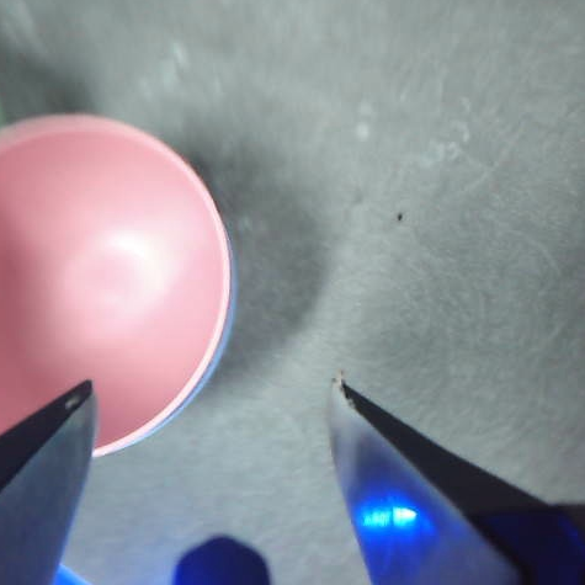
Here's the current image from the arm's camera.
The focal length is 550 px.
I need the distance from the fingertips to the red bowl at <63, 276>. Round it. -> 8in
